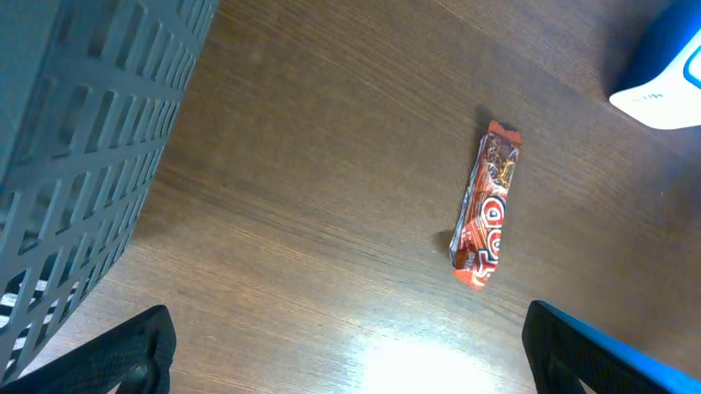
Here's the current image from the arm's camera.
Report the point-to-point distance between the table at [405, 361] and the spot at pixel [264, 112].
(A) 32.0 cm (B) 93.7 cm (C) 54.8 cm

A

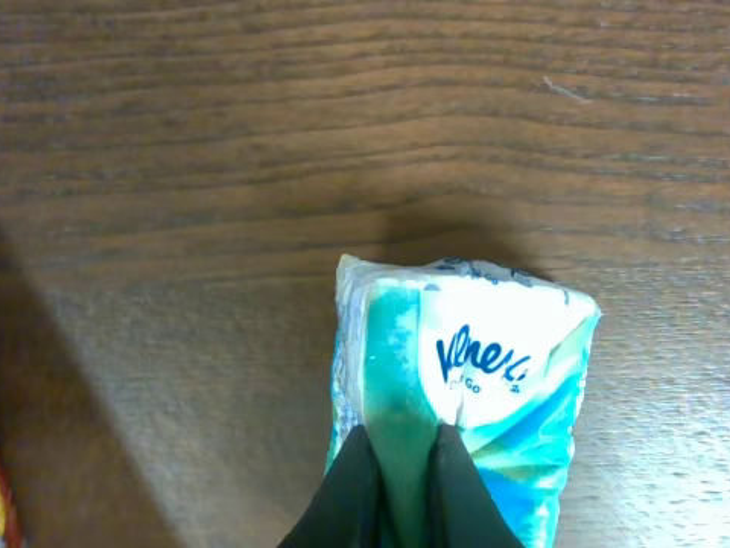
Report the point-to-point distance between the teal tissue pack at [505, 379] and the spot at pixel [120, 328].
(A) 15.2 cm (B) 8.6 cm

B

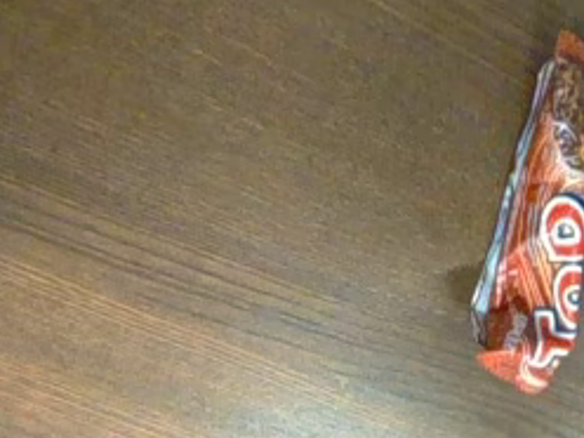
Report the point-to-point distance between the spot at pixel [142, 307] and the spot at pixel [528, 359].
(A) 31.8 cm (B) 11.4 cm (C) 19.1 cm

C

